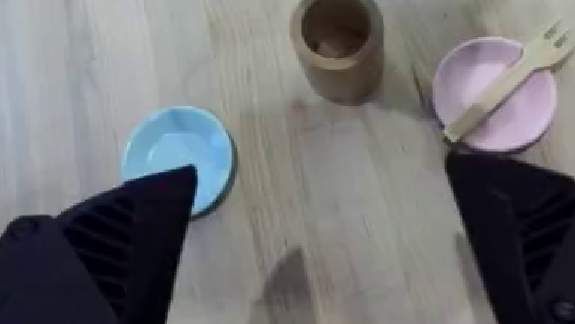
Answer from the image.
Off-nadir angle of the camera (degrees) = 16
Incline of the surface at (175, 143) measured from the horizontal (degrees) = 2
